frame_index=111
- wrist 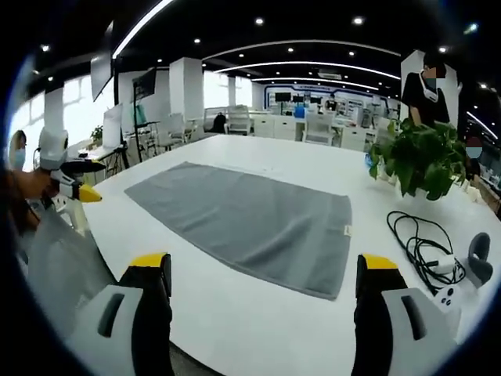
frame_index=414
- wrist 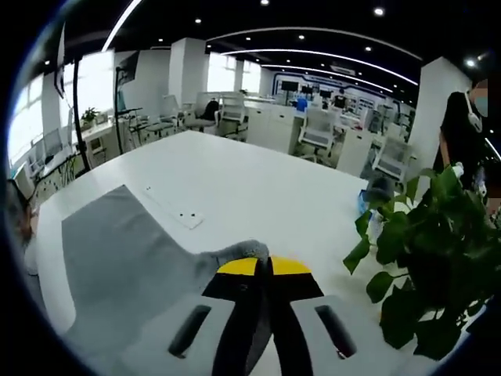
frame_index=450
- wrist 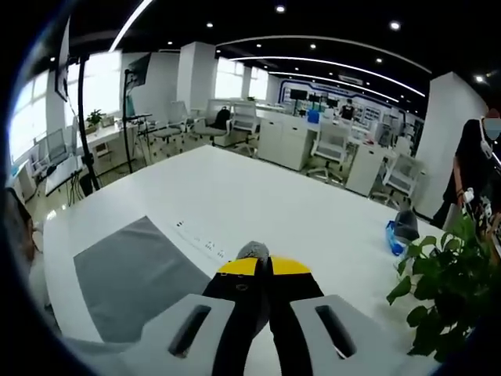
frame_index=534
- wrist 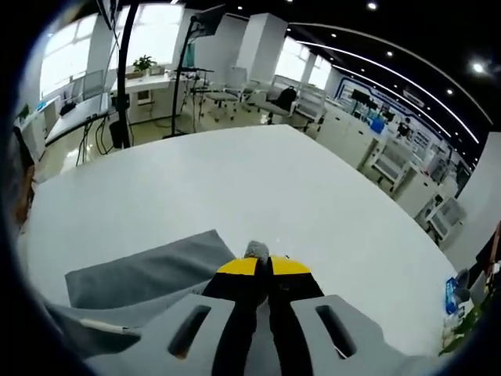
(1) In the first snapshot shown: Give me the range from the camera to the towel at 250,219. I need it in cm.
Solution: Estimated at 38 centimeters.
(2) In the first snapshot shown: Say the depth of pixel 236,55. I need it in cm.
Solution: Estimated at 411 centimeters.
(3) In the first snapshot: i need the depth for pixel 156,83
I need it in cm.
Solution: The camera is 364 centimeters from pixel 156,83.
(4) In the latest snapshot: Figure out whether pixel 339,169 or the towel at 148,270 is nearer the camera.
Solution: The towel at 148,270, it seems.
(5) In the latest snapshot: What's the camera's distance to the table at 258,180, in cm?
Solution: Depth: 42 centimeters.
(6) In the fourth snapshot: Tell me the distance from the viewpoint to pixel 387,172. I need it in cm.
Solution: Looks like 171 centimeters.
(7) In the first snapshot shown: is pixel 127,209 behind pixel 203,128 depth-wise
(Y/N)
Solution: N
